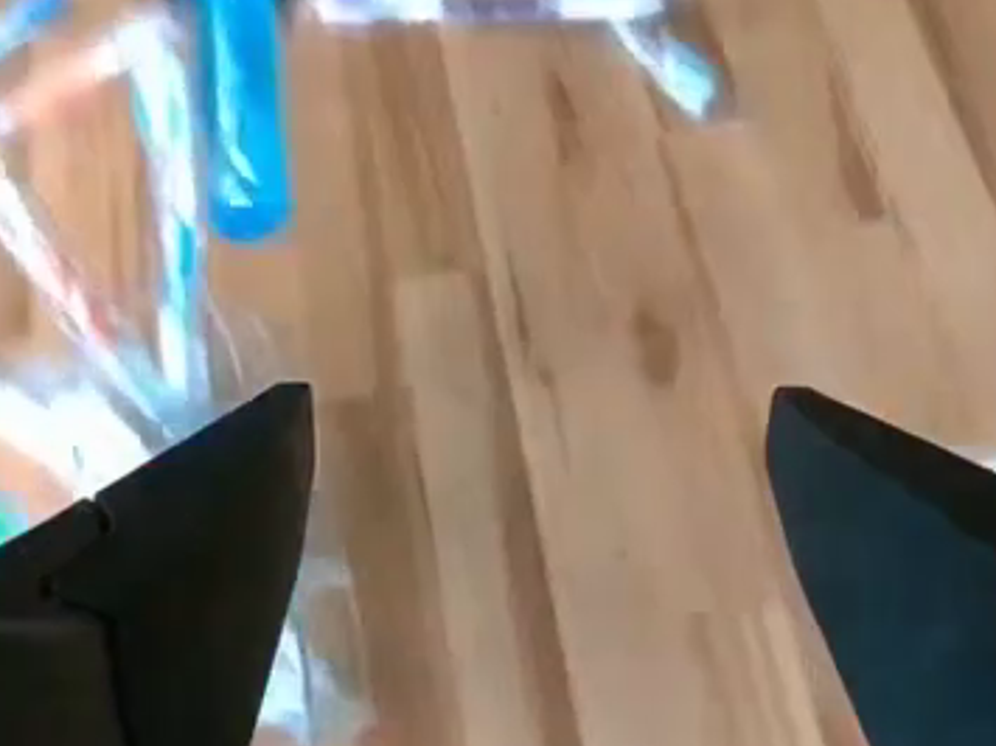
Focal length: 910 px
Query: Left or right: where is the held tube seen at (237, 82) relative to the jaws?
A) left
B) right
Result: A) left
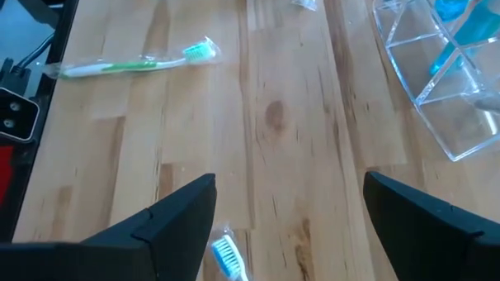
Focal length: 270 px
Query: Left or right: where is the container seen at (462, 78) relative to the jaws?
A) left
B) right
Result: B) right
